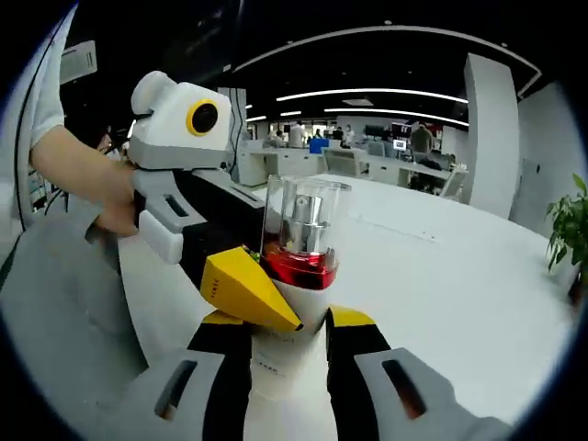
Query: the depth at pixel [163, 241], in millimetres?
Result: Depth: 83 mm.
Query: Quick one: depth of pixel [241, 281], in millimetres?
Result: It's about 77 mm away.
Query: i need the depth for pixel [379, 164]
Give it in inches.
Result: I'd estimate 85 in.
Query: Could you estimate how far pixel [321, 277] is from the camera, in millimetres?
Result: Close to 84 mm.
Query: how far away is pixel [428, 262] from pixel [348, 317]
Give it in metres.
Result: Best guess: 0.36 m.
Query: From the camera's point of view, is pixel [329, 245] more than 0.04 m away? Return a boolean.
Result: True
